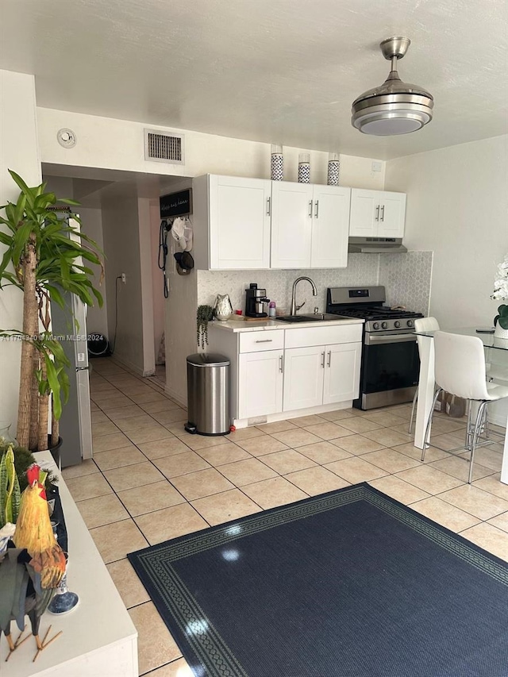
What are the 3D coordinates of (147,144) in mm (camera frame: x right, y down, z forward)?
(-875, -1588, 3844)

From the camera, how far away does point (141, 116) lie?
3.62m

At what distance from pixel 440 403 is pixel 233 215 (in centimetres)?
273

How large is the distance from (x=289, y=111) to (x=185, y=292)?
75.1 inches

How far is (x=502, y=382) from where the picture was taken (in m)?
3.80

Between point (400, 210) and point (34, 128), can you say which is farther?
point (400, 210)

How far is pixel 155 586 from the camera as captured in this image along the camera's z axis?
215 cm

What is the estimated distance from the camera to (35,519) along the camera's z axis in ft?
4.61

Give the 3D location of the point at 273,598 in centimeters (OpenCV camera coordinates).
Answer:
(9, 116, 209)

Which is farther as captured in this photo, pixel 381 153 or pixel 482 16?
pixel 381 153

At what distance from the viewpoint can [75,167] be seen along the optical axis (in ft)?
12.1

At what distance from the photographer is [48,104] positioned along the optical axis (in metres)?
3.35

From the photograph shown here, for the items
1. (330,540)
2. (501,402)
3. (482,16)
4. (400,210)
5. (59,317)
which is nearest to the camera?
(482,16)

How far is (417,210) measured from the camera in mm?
4980

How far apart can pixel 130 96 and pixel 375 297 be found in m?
3.40

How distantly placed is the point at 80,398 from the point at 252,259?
184cm

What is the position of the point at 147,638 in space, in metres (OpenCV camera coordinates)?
(-0.42, 1.19, 1.87)

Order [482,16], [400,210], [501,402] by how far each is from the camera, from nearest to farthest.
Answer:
[482,16] → [501,402] → [400,210]

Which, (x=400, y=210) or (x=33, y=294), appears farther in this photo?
(x=400, y=210)

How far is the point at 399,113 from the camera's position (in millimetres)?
2301

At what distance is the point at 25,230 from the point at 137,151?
5.53 ft

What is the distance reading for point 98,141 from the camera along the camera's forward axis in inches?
144

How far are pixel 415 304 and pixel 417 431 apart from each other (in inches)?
70.9
